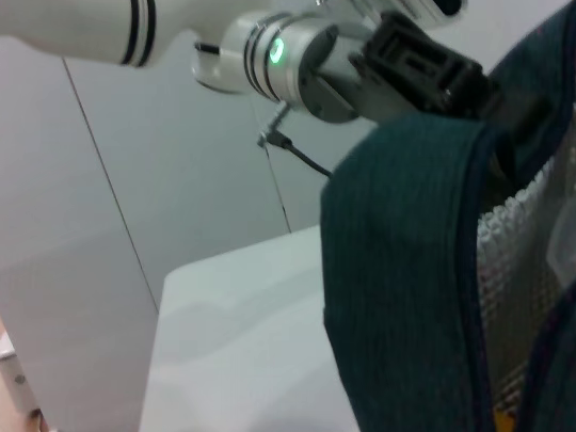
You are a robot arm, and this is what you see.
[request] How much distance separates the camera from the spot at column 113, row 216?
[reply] roughly 152.0cm
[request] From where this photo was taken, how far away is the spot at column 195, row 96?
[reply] roughly 144.6cm
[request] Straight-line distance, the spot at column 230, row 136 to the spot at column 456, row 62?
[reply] roughly 123.2cm
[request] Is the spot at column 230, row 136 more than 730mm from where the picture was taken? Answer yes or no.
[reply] yes
